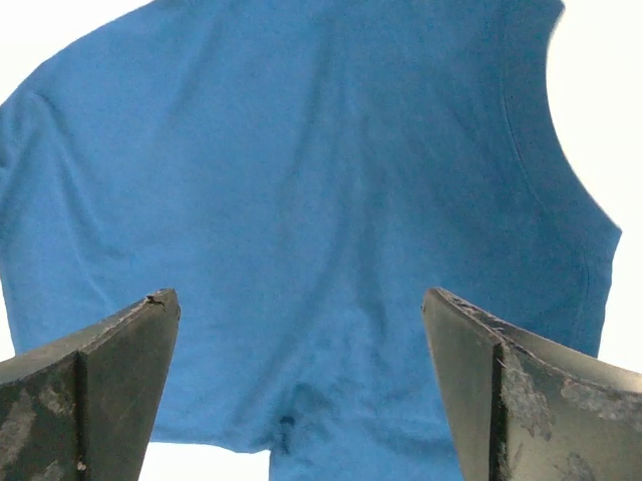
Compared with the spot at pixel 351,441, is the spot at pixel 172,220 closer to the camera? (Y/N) N
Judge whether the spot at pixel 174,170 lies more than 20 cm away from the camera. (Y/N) Y
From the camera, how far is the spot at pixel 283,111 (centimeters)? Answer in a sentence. The photo places the spot at pixel 283,111 at a depth of 33.4 cm.
